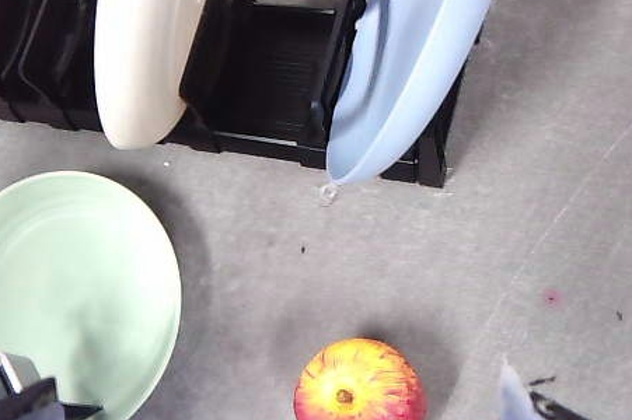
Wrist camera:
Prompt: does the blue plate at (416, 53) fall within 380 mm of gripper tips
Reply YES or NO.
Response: YES

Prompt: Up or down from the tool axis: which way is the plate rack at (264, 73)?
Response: In the gripper's frame, pointing straight at the plate rack at (264, 73) requires the gripper to move up.

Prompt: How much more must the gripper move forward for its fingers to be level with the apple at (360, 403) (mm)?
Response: Approximately 170 mm.

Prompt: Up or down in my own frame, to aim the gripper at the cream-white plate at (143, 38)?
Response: It's up.

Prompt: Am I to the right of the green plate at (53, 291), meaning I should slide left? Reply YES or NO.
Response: YES

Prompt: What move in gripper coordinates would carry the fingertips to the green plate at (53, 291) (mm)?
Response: The gripper should go 175 mm to the left, 113 mm down and 324 mm forward.

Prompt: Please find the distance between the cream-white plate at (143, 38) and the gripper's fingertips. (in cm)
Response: Roughly 24.5 cm.

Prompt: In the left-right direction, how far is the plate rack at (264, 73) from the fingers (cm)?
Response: 1.6 cm to the left, approximately.

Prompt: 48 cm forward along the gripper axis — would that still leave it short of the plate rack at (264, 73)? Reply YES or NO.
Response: NO

